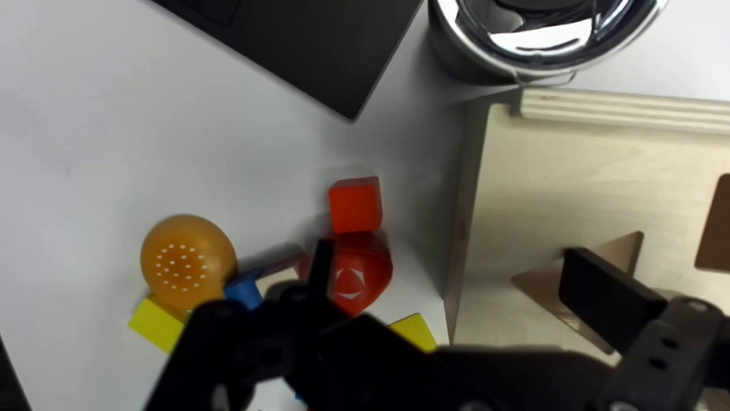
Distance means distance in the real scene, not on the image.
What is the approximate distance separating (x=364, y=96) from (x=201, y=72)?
109mm

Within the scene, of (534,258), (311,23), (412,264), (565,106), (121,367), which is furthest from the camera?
(121,367)

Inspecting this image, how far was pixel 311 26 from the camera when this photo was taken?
260mm

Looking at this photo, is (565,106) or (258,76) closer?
(565,106)

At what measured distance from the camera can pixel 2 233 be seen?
31.5 cm

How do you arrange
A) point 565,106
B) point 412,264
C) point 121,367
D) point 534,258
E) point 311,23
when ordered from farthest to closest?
point 121,367 → point 412,264 → point 311,23 → point 534,258 → point 565,106

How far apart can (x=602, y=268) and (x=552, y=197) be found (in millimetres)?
31

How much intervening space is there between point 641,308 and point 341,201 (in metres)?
0.18

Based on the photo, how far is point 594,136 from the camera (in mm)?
146

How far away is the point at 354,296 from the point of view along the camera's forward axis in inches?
9.85

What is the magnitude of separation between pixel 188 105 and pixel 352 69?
0.373 ft

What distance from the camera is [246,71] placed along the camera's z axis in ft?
0.90

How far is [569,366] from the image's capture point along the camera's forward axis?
0.299ft

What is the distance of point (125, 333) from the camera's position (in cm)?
32.5

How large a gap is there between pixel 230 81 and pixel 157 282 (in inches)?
5.81

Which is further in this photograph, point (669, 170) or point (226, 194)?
point (226, 194)

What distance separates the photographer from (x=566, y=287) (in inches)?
6.09

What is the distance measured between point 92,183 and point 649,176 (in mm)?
333

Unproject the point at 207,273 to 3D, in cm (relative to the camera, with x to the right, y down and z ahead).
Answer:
(-11.1, 4.5, 28.8)

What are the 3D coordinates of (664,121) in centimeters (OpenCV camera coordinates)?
(9.5, -2.8, 13.5)

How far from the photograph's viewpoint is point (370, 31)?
25.8 centimetres

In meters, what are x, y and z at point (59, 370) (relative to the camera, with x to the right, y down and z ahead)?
(-0.250, 0.131, 0.338)

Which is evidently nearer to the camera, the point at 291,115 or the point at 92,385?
the point at 291,115
